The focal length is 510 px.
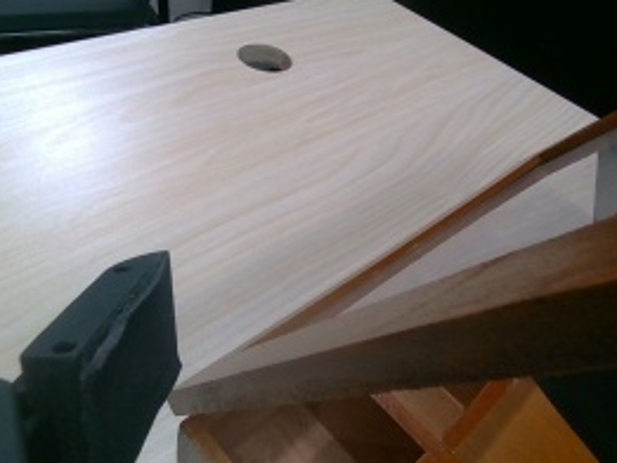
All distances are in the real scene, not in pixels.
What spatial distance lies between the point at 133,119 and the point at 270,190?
0.374 feet

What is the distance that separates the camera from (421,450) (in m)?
0.18

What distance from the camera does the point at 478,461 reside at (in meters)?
0.23

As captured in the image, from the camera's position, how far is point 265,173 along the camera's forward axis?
353 mm

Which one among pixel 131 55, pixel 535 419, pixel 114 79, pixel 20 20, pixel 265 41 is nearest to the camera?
pixel 535 419

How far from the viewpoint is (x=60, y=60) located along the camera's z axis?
396mm

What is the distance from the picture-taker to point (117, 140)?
1.133ft

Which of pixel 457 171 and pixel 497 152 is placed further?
pixel 497 152

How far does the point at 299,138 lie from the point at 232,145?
5.3cm

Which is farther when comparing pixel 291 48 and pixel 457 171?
pixel 291 48

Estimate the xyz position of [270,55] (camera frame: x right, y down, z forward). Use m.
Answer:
(-0.035, -0.160, 0.474)

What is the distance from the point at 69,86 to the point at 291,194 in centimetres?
18.6

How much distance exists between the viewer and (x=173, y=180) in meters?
0.33

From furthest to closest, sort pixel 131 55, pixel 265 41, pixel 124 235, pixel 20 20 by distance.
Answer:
pixel 20 20 → pixel 265 41 → pixel 131 55 → pixel 124 235

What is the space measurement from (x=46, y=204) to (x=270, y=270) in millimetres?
135

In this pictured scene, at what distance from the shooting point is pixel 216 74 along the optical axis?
1.412 ft

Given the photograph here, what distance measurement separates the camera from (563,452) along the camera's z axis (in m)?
0.24

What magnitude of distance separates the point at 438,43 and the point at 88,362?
57.9cm

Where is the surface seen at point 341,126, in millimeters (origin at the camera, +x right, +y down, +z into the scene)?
(26, -84, 415)

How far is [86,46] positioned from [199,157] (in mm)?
161

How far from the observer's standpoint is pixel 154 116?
372 mm

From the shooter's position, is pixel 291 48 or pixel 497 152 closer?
pixel 497 152

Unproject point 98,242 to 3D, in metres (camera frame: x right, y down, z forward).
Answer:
(-0.117, 0.006, 0.282)
